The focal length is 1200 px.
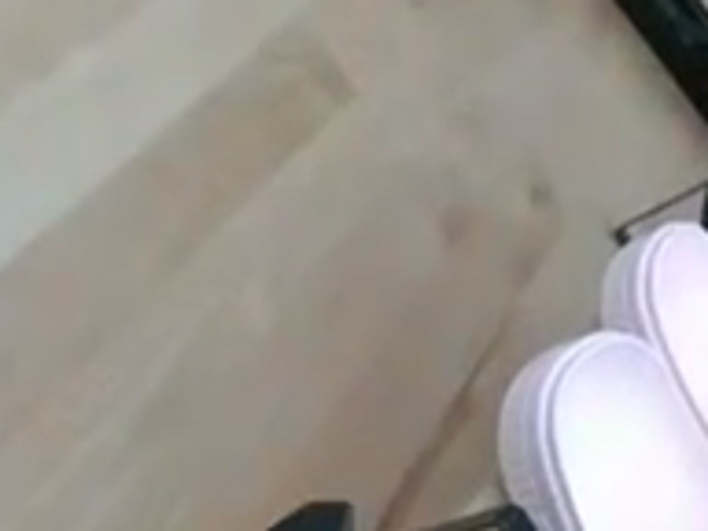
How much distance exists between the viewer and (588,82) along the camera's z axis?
2.584ft

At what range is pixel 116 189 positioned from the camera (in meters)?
0.52

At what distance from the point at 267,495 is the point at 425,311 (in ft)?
0.48

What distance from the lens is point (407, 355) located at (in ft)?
1.93

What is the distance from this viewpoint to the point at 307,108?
615 millimetres

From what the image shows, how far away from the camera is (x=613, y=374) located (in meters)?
0.39

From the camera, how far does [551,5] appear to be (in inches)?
31.40

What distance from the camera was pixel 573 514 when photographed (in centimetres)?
35.4

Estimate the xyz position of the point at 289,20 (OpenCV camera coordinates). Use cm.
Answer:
(-3.1, -12.4, 63.0)

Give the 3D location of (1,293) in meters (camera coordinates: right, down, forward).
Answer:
(-0.131, 0.011, 0.472)

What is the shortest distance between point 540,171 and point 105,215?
0.30 m

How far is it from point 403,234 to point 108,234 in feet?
0.55

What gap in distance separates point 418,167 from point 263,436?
0.20 metres

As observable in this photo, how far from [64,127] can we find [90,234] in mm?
49

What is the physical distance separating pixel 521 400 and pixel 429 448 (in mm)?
216

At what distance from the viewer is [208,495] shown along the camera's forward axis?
0.49m

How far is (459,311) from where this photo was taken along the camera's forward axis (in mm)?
623

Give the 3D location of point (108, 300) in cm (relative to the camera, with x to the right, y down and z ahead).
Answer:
(-9.7, 1.5, 49.9)
